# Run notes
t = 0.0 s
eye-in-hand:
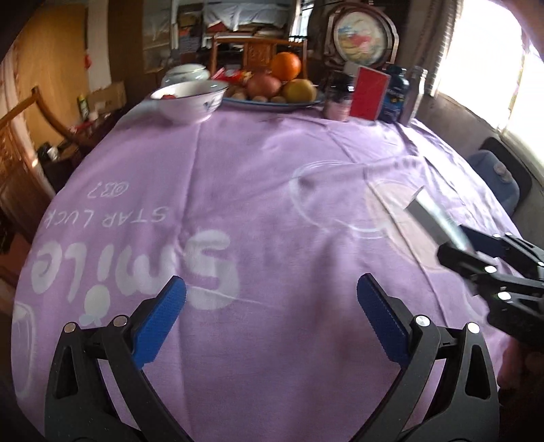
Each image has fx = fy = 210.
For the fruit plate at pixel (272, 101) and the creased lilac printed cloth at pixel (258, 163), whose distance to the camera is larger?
The fruit plate.
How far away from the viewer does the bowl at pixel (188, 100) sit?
291 millimeters.
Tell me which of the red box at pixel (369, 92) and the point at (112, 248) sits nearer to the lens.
The point at (112, 248).
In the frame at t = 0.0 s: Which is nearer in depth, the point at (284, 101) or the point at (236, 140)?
The point at (236, 140).
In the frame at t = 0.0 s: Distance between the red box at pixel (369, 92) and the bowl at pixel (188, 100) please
424 millimeters.
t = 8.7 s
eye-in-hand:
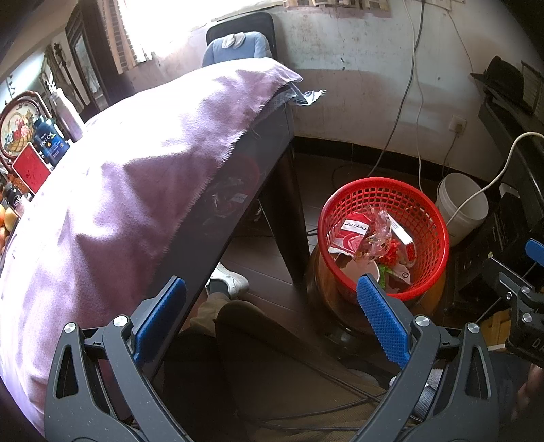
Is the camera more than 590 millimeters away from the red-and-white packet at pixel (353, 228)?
No.
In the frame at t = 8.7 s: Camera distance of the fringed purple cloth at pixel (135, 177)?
114 millimeters.
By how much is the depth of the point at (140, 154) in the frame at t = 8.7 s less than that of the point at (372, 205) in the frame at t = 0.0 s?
117 millimeters.
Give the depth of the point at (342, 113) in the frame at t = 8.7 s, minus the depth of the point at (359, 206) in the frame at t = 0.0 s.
707 millimeters.
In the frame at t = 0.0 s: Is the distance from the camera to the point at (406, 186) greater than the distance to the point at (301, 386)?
Yes.
